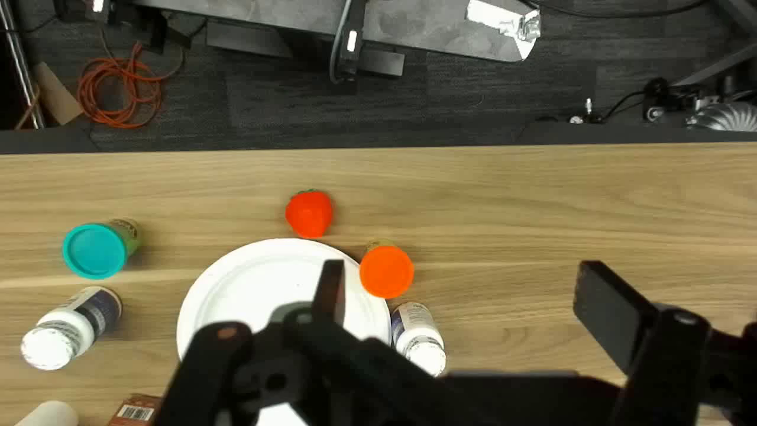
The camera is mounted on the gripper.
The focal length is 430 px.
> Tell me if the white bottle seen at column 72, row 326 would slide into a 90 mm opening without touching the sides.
yes
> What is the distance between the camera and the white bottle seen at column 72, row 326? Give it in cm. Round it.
37
